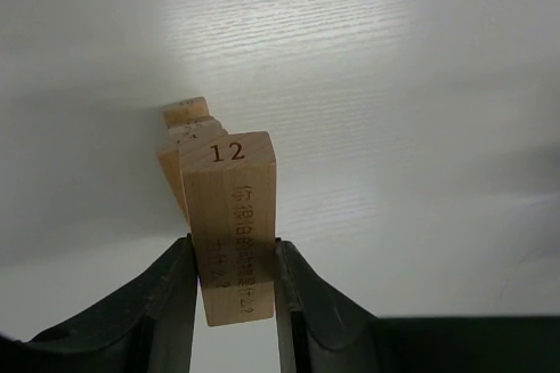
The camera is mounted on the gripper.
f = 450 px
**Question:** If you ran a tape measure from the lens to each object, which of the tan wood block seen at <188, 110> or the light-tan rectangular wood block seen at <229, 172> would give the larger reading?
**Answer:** The tan wood block

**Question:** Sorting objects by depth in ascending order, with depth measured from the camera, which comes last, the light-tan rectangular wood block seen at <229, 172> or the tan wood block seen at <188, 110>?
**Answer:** The tan wood block

